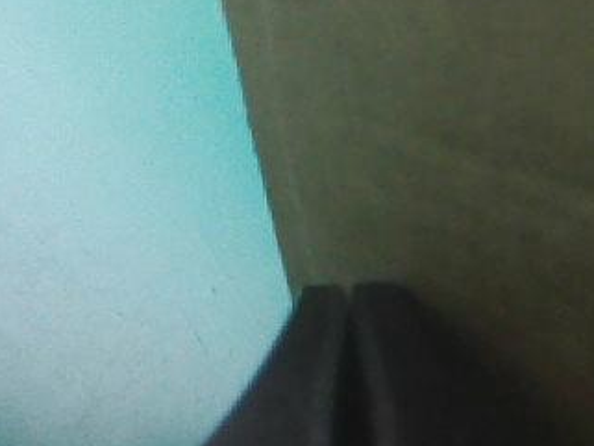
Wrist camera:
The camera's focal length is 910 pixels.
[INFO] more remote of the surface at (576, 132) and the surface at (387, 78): the surface at (387, 78)
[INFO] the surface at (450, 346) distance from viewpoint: 113 mm
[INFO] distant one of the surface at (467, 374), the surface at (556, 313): the surface at (467, 374)
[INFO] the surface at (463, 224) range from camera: 99 mm
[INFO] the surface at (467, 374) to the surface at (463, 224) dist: 22 mm
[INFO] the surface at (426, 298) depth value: 113 mm
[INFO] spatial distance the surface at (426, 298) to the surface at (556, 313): 24 mm
